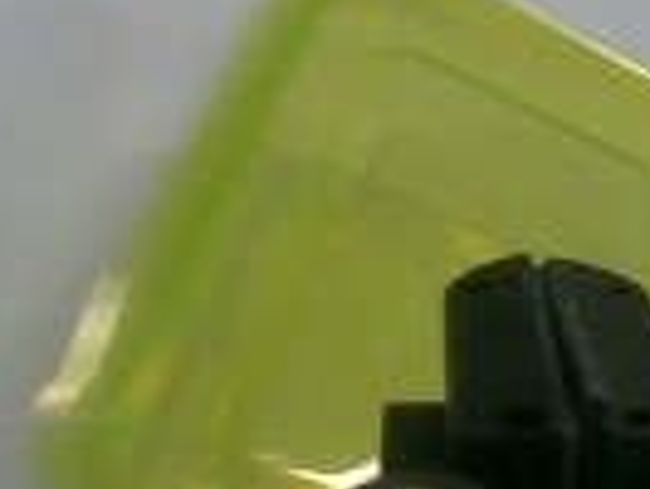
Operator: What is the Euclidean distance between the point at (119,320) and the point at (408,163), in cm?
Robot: I'd say 8.5 cm.
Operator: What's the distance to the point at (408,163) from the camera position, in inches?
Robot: I'd say 10.2 in.
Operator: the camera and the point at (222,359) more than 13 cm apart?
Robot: yes
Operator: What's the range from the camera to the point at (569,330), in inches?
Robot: Close to 3.9 in.
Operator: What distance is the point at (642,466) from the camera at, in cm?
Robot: 8.0 cm, roughly.
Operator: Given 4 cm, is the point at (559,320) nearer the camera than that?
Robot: no
